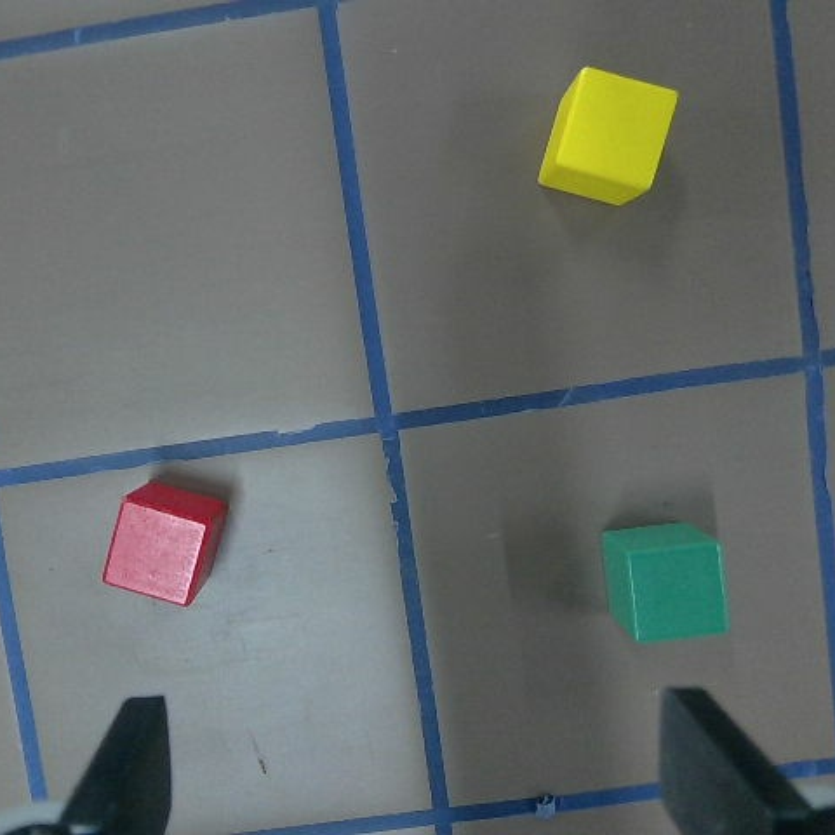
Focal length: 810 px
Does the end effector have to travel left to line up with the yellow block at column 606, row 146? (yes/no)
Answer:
No.
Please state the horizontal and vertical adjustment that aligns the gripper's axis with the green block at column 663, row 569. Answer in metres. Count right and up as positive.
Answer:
0.147, -0.046
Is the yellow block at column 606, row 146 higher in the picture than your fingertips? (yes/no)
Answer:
Yes.
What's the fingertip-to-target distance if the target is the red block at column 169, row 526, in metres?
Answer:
0.278
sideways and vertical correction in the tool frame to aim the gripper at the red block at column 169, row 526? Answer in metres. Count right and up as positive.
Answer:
-0.106, -0.026
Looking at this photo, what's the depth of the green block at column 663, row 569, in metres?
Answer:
0.410
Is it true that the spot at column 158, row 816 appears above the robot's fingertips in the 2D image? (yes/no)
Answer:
No.
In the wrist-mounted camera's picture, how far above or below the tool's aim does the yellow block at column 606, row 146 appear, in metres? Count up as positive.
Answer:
0.164
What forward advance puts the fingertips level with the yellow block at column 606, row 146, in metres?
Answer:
0.256
